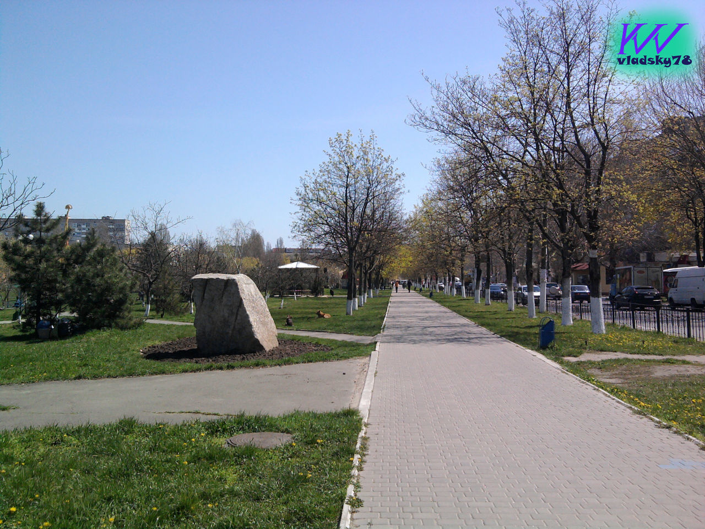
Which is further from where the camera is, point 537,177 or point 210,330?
point 537,177

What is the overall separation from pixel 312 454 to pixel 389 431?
1449 millimetres

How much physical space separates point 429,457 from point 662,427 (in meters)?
3.22

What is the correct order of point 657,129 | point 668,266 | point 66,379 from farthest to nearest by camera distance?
point 668,266, point 657,129, point 66,379

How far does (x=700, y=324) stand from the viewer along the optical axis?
64.5ft

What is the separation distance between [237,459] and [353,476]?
47.7 inches

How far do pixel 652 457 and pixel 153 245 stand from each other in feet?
83.4

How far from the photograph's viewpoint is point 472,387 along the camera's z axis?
949 cm

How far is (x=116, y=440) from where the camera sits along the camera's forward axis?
595 cm

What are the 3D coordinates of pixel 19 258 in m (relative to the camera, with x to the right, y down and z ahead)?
(-10.19, -0.18, 16.77)

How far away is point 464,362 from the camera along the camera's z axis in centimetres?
1246

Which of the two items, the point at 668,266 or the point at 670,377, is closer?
the point at 670,377

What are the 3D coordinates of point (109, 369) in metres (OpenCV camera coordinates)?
(-5.01, 2.16, 11.30)

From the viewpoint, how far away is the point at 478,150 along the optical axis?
22.8m

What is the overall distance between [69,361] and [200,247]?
18848mm

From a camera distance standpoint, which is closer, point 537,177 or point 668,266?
point 537,177

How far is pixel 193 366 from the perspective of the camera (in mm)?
11789

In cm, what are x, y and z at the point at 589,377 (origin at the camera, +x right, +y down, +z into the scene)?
(443, 211, 1025)

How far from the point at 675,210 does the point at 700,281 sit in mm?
6188

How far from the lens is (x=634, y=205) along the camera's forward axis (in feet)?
69.3

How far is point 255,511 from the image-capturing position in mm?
4219

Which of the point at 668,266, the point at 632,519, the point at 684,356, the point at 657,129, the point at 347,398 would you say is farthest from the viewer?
the point at 668,266

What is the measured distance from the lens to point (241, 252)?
2170 inches
